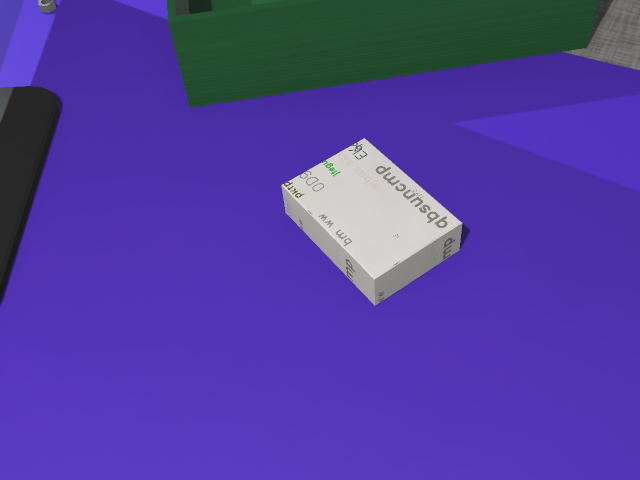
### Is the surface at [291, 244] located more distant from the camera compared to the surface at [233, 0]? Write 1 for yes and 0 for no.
0

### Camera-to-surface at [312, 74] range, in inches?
22.8

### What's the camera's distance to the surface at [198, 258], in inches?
19.6

